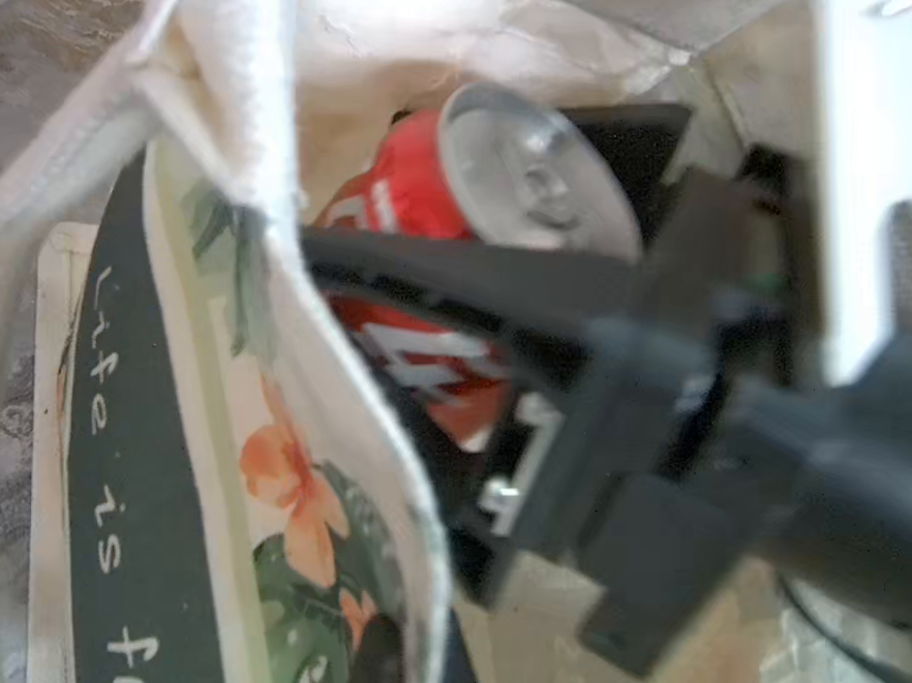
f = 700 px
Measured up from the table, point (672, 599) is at 216 mm.
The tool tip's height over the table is 206 mm.
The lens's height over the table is 290 mm.
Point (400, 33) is 190 mm above the table.
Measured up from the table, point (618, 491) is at 220 mm.
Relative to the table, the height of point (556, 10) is 211 mm.
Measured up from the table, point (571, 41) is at 207 mm.
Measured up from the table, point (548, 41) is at 204 mm.
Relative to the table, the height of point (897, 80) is 269 mm.
